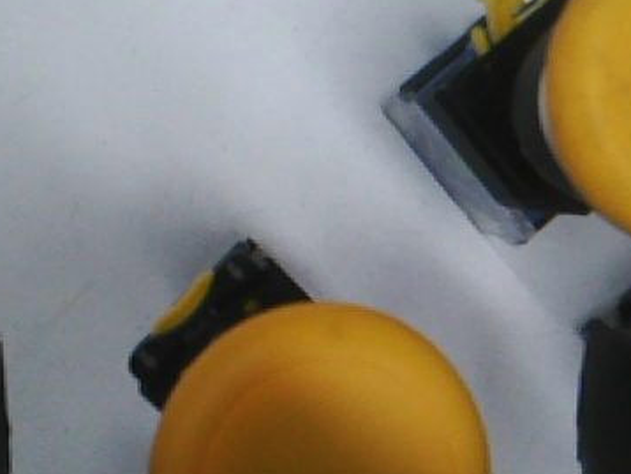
i need the depth for the spot at pixel x=249, y=115

about 16.7cm

i need the depth for the spot at pixel x=259, y=122

about 16.8cm

i need the depth for the spot at pixel x=323, y=289

about 17.2cm

i need the depth for the spot at pixel x=587, y=69

about 10.0cm

i need the depth for the spot at pixel x=457, y=44

about 15.8cm

i need the depth for the spot at pixel x=205, y=319

about 13.2cm

From this vantage point, how far off is the spot at pixel x=453, y=41?

about 17.3cm

Roughly how far is the spot at pixel x=205, y=319 from the spot at pixel x=259, y=122 in the actual scene?

about 5.0cm

